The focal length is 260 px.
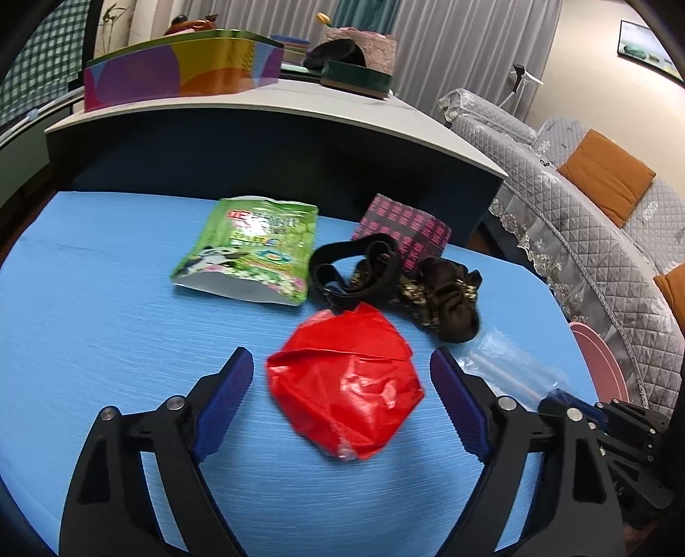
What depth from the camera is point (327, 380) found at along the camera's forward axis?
11.8 cm

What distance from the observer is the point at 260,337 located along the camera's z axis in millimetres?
152

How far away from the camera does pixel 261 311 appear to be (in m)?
0.165

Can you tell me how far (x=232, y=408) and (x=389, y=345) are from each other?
3.33 inches

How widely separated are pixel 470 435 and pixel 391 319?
11.9 centimetres

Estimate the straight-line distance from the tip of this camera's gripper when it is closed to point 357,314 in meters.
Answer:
0.027

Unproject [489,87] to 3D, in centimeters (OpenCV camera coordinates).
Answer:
(119.2, -156.2, 147.3)

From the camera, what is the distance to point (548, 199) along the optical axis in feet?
2.062

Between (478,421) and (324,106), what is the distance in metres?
0.268

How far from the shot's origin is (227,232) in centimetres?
20.5

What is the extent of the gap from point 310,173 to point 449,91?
2.097m

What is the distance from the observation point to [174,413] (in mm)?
61

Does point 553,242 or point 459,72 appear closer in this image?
point 553,242

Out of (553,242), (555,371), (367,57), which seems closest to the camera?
(555,371)

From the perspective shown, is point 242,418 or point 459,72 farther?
point 459,72

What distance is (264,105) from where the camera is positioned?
6.99 inches

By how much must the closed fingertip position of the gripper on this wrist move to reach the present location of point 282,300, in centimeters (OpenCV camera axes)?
(-3.7, -2.1, 3.1)

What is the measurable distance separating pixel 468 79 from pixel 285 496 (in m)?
2.389

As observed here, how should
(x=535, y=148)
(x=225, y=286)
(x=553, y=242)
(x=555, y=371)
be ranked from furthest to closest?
1. (x=535, y=148)
2. (x=553, y=242)
3. (x=555, y=371)
4. (x=225, y=286)

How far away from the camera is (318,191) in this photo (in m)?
0.236

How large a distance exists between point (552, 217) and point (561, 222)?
3.9 centimetres

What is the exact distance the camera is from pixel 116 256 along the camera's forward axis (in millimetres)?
158

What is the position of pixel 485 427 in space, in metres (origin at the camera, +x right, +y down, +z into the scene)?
(0.043, 0.045, 0.062)

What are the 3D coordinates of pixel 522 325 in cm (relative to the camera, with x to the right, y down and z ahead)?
(18.1, 4.6, 21.8)

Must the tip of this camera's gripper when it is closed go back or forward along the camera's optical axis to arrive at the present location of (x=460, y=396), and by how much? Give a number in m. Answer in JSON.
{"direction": "back", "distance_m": 0.049}

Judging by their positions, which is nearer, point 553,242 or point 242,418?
point 242,418

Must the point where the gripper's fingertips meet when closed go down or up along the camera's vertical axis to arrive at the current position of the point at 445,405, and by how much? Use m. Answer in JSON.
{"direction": "down", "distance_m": 0.018}
